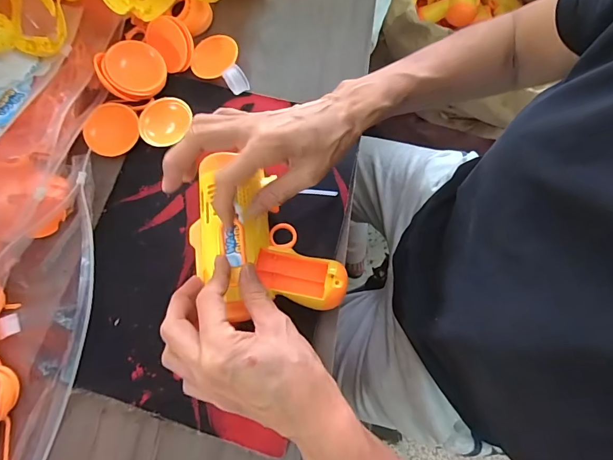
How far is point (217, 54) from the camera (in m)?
0.415
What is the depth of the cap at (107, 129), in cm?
39.2
